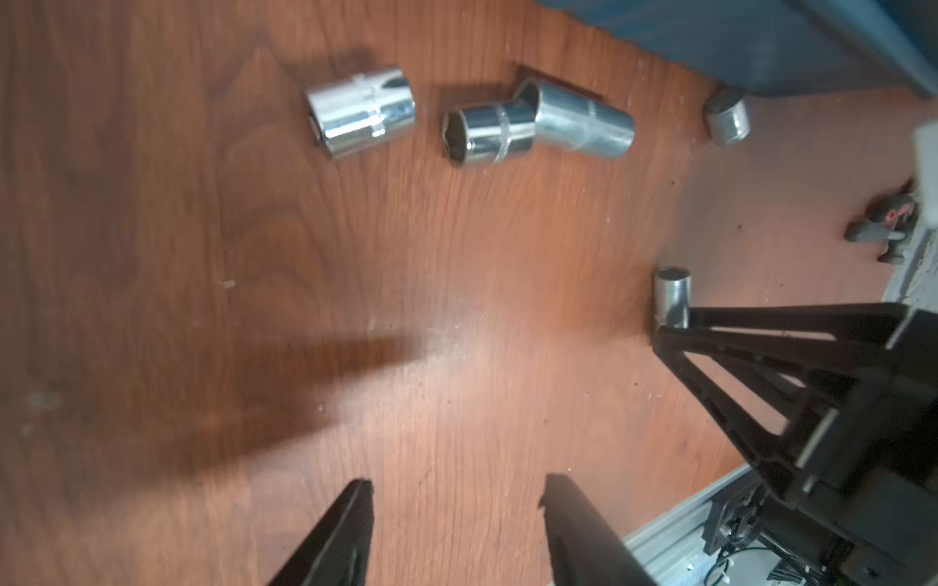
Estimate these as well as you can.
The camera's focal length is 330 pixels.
Input: Estimate the sideways and vertical offset of the small chrome cylindrical socket @ (363, 111) from the gripper's line of sight. Roughly is fine.
Output: left 0.02 m, up 0.09 m
Input: How far in the gripper's pointing direction does the small chrome cylindrical socket @ (363, 111) lie beyond the fingertips? Roughly is fine.
Output: approximately 0.03 m
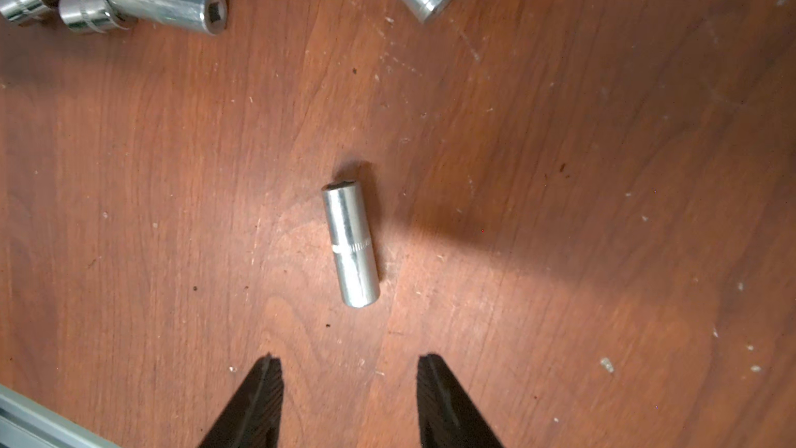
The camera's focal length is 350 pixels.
Input: Estimate the sideways and vertical offset of the long chrome cylindrical socket @ (342, 194) from the gripper's line of sight. Roughly is fine.
Output: left 0.01 m, up 0.02 m
Input: How far in the gripper's pointing direction does the short socket @ (28, 2) lie beyond the fingertips? Roughly is fine.
Output: approximately 0.11 m
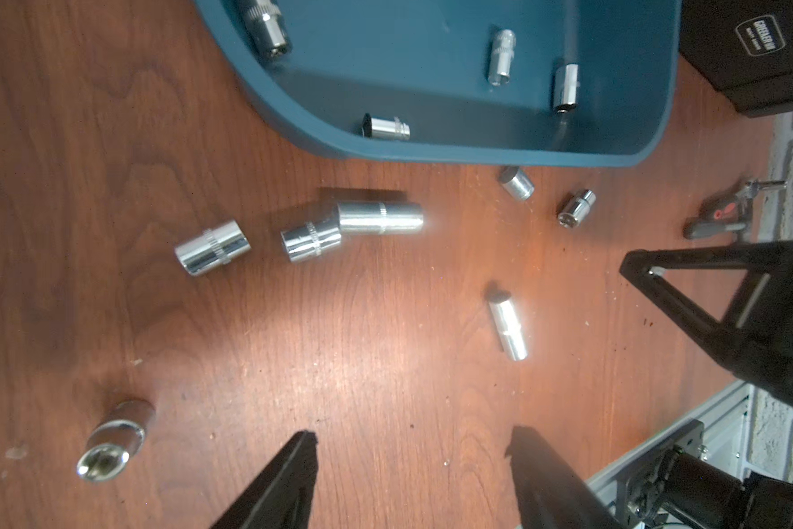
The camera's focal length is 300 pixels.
Input: Estimate the sideways and vertical offset of the squat chrome socket @ (209, 251) from the gripper's line of sight. Roughly is fine.
Output: left 0.09 m, up 0.04 m
Input: How far in the gripper's pointing direction does the stubby chrome socket @ (260, 11) lie beyond the fingertips? Roughly is fine.
Output: approximately 0.09 m
